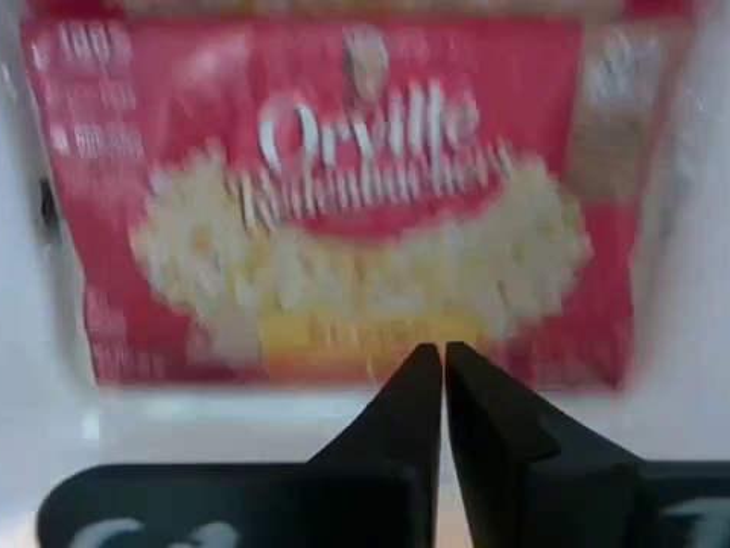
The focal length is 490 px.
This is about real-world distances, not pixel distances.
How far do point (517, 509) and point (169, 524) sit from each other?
1.66 inches

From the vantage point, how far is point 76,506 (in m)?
0.037

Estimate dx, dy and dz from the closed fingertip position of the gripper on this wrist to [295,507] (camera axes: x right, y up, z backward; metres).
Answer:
(-0.022, 0.003, 0.073)

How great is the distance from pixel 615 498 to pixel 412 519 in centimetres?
1.6

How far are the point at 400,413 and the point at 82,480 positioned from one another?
0.142 feet

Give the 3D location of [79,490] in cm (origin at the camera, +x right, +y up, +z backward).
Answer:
(-2.1, -1.6, -3.7)

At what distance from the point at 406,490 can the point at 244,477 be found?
0.012 metres

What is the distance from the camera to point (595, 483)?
4.1cm

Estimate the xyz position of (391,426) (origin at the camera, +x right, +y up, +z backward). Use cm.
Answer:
(0.4, -2.1, -6.7)

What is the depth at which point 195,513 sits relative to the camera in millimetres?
37

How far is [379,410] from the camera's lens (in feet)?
0.238

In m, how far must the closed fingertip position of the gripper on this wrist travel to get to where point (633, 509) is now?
0.073

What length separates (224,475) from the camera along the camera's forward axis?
0.117 ft

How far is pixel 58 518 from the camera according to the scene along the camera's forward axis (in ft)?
0.124

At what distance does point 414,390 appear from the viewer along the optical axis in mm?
79

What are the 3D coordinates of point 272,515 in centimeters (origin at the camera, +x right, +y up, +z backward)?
(-0.7, -1.8, -3.6)

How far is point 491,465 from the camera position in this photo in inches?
2.74

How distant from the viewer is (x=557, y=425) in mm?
66
